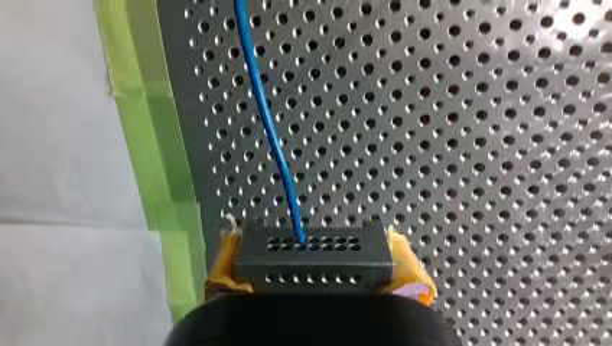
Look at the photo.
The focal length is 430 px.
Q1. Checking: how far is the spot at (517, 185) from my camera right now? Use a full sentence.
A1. From the lens, the spot at (517, 185) is about 13.2 inches away.

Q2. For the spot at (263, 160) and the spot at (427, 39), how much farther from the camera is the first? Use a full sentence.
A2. Taking the spot at (427, 39) as the reference, the spot at (263, 160) is farther away by 1.9 inches.

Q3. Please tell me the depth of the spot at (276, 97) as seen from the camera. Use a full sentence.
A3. Along the camera's viewing axis, the spot at (276, 97) is 13.2 inches out.

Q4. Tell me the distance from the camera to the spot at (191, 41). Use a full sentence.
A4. The camera sees the spot at (191, 41) at a depth of 13.0 inches.

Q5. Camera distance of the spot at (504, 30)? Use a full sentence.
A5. The distance from the camera to the spot at (504, 30) is 11.8 inches.

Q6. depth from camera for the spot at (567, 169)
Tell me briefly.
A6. The spot at (567, 169) is at a depth of 12.8 inches.

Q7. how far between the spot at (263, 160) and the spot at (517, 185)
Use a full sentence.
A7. The vector from the spot at (263, 160) to the spot at (517, 185) has a length of 7.9 inches.

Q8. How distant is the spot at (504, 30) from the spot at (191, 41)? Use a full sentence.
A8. The vector from the spot at (191, 41) to the spot at (504, 30) has a length of 8.9 inches.

